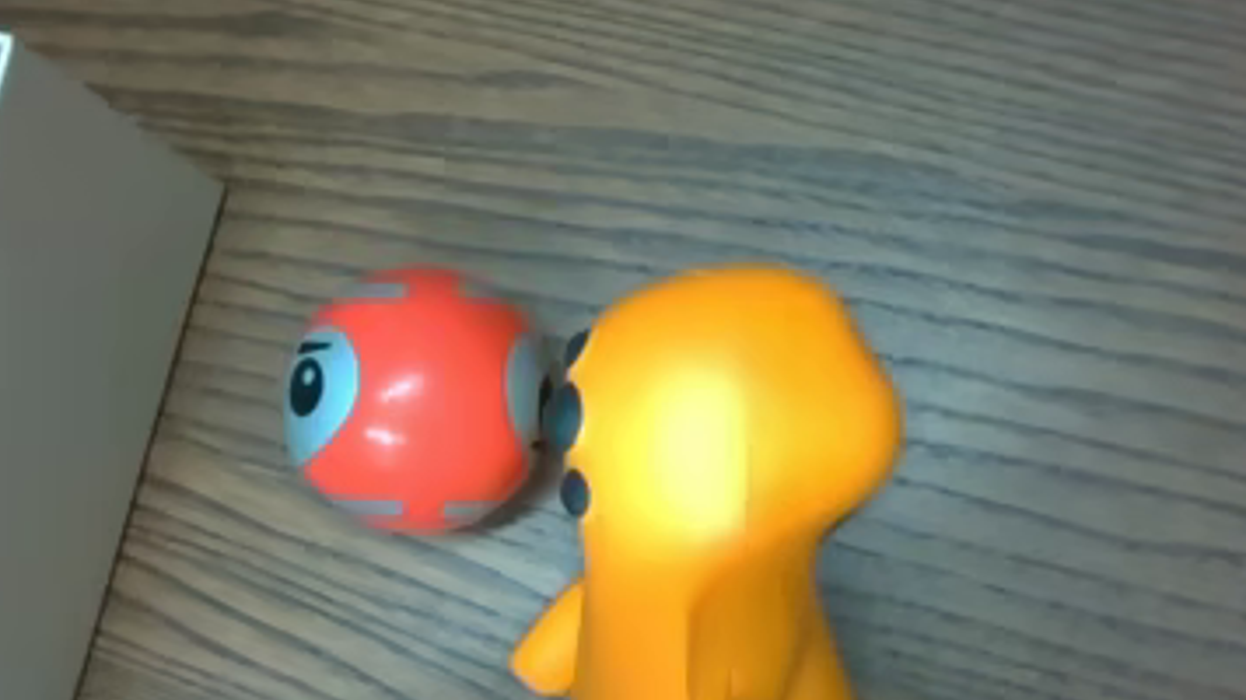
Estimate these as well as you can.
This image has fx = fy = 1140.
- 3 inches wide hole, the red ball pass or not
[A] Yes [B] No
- [A]
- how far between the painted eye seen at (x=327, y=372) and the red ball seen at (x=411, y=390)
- 0.7 inches.
